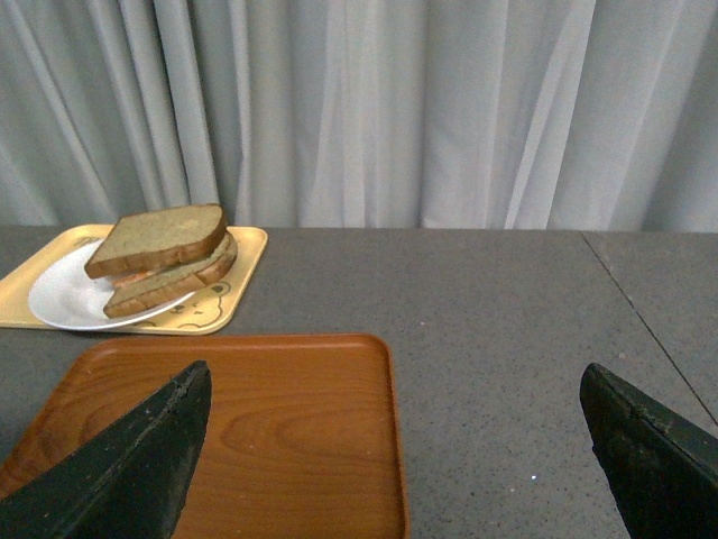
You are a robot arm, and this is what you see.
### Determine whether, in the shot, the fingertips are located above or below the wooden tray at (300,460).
Above

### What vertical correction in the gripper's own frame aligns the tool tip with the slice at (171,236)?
Down by 139 mm

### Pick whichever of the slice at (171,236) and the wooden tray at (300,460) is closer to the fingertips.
The wooden tray

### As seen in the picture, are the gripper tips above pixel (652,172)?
No

